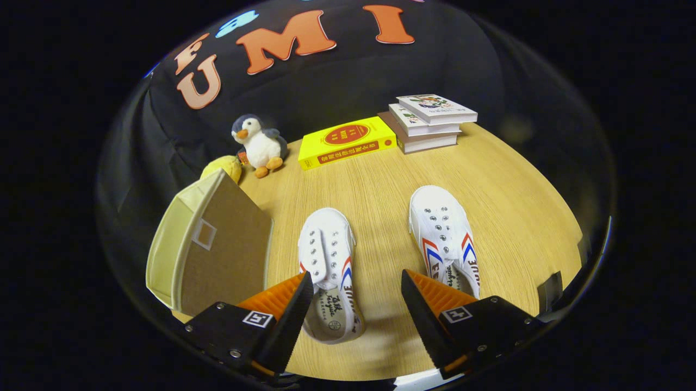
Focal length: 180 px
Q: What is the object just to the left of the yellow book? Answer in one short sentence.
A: It is a plush penguin.
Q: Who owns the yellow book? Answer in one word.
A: Unknown
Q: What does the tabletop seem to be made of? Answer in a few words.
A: Light-coloured wood
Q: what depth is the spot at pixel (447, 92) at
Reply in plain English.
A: About 55.1 centimetres.
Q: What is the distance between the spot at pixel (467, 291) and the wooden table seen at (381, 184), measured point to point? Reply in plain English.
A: About 27.5 centimetres.
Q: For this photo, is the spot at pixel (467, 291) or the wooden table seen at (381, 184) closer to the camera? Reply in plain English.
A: The spot at pixel (467, 291).
